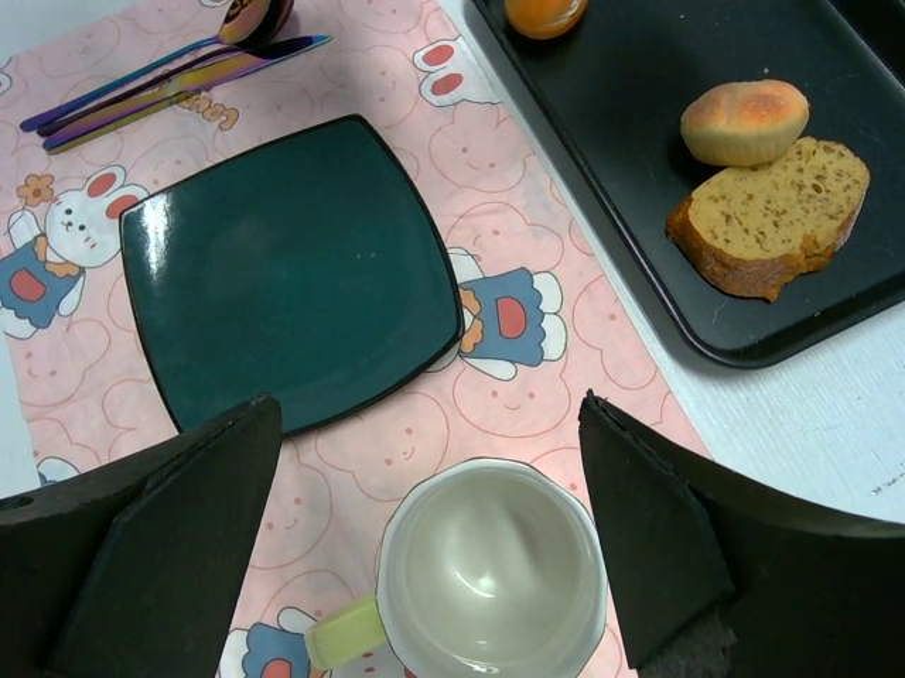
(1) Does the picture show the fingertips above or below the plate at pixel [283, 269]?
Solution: below
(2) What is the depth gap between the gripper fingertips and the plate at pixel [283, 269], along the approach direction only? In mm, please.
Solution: 170 mm
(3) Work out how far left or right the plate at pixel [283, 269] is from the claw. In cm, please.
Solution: left by 9.9 cm
